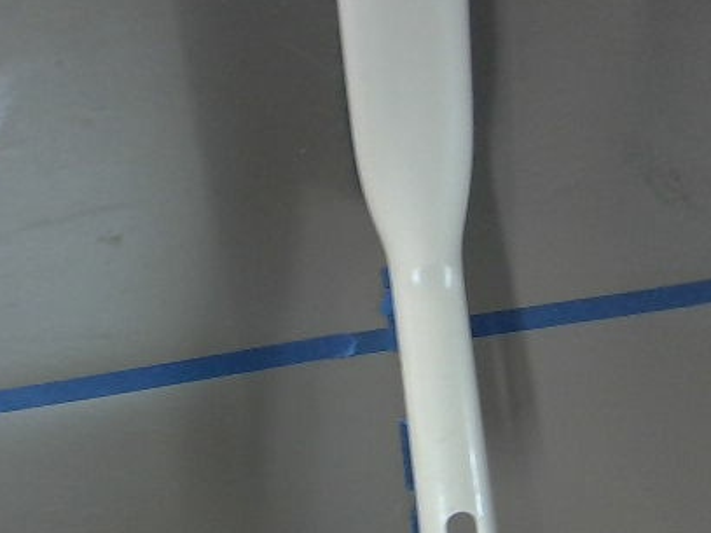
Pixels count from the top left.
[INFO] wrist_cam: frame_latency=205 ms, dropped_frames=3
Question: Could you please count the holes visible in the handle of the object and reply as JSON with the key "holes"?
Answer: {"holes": 1}

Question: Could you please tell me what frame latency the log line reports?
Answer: 205 ms

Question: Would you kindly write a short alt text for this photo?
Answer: A glossy off-white utensil with a long handle lies across blue tape on a grey surface.

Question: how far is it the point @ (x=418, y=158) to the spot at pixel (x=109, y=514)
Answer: around 20.8 cm

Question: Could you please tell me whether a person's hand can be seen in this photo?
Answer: No, no hand is visible.

